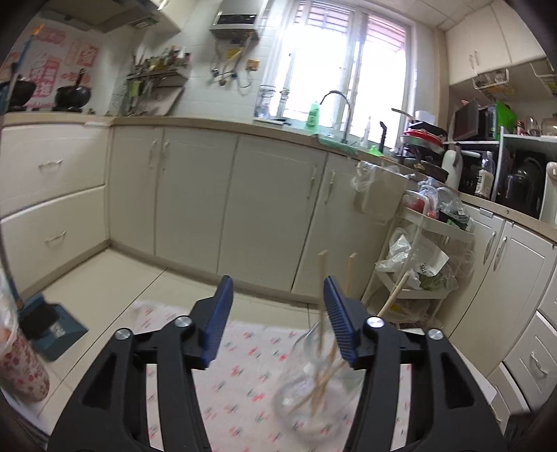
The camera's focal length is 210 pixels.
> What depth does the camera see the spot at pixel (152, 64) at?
104.8 centimeters
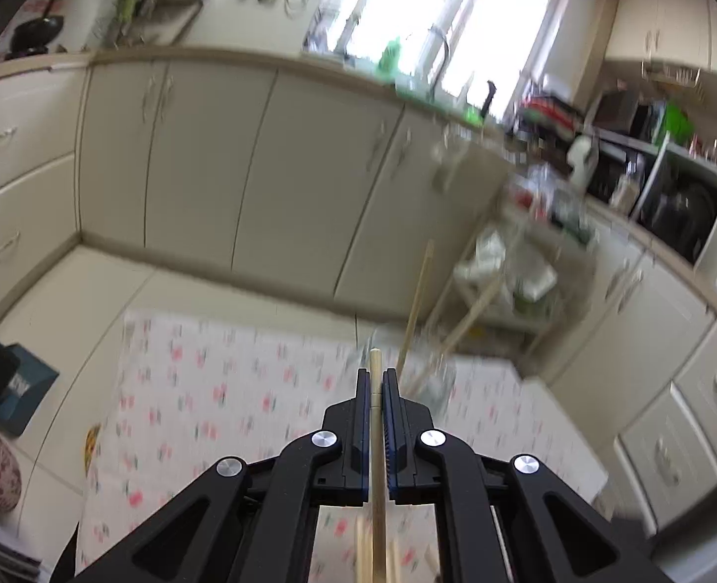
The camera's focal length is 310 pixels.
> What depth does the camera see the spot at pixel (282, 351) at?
32.5 centimeters
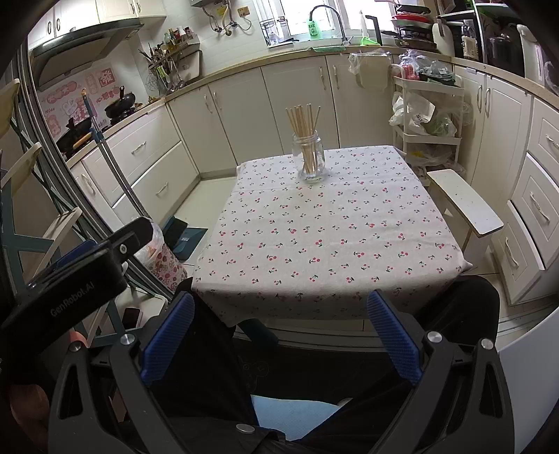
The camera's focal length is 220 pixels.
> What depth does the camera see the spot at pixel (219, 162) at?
154.5 centimeters
